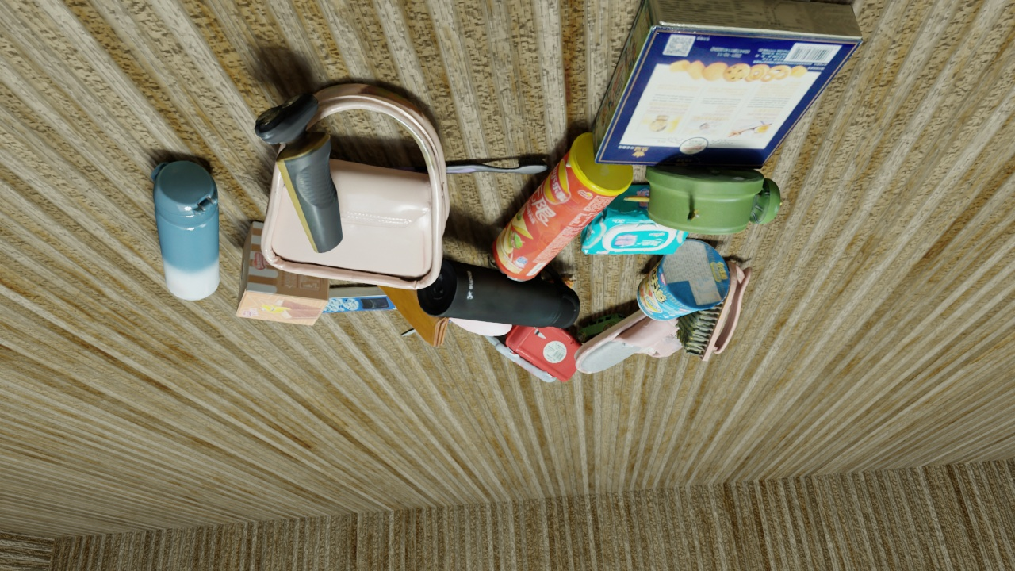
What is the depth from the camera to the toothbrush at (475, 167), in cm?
77.2
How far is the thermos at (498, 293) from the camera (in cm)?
92.4
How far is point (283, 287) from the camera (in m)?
0.84
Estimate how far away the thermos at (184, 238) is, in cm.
81.0
